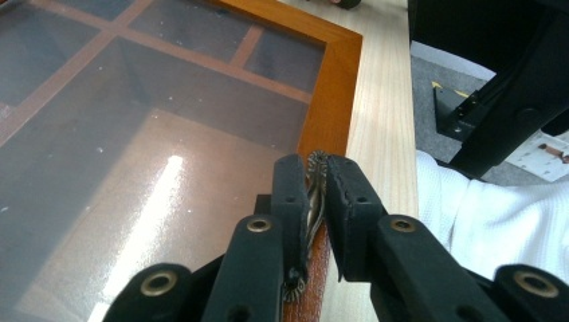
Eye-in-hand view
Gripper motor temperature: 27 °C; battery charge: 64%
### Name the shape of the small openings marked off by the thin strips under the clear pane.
Rectangular

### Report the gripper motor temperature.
The gripper motor temperature is 27 °C.

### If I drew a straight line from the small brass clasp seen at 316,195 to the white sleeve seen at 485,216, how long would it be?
11.1 inches

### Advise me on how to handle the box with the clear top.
Hold it by its wooden frame and avoid pressing on the clear pane.

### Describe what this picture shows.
A black two-fingered gripper is closing on an ornate metal fitting at the edge of a wooden-framed, clear-topped box on a light wood surface, with white fabric to the right.

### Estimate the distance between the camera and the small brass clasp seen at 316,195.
4.1 inches

